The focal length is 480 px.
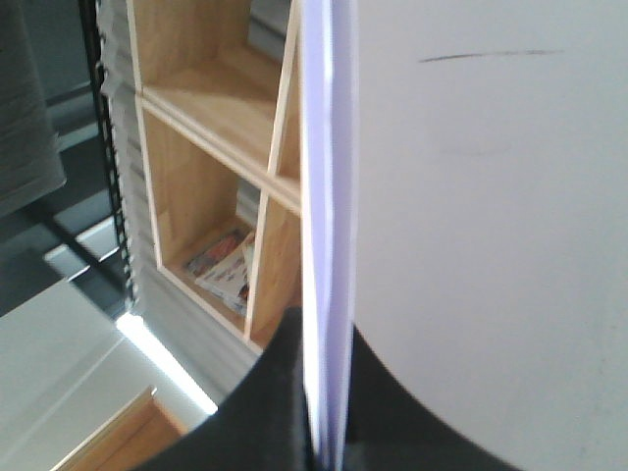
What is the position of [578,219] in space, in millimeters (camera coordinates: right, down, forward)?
(142, 0, 263)

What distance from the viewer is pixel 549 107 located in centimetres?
26.2

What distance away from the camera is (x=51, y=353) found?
239.7 centimetres

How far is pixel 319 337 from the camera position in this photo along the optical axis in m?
0.094

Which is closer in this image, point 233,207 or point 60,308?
point 233,207

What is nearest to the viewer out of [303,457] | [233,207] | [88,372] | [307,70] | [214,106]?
[303,457]

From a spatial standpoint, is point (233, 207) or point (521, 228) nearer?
point (521, 228)

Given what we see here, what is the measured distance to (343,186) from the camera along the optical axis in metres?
0.085

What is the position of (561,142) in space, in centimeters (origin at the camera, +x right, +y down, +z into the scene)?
(13.3, -4.1, 26.3)

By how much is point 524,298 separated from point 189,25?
2.734 feet

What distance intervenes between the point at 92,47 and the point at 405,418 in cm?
188.7

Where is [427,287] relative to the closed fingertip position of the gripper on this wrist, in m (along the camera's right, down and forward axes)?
(0.068, 0.011, 0.172)

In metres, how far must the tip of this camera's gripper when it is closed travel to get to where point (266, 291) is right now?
0.983

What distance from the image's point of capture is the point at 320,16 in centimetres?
8.4

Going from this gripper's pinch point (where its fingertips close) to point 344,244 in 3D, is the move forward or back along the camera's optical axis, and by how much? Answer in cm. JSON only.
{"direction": "back", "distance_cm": 3.5}

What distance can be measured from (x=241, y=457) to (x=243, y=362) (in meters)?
1.997

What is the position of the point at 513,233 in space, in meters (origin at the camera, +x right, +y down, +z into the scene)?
(0.112, 0.008, 0.274)

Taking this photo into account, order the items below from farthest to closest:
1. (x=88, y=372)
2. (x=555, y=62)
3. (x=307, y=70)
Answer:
1. (x=88, y=372)
2. (x=555, y=62)
3. (x=307, y=70)

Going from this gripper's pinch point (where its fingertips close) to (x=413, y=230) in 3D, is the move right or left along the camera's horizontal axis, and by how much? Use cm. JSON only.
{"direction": "right", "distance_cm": 6.1}

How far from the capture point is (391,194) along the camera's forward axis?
0.975 feet

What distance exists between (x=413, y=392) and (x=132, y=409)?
1.720 metres

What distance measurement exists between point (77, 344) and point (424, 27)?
262.4 cm

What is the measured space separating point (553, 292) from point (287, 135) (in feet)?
1.799

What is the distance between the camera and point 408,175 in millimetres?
292

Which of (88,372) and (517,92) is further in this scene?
(88,372)

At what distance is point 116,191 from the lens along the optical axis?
82.15 inches

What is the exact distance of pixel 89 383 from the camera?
2.351 m
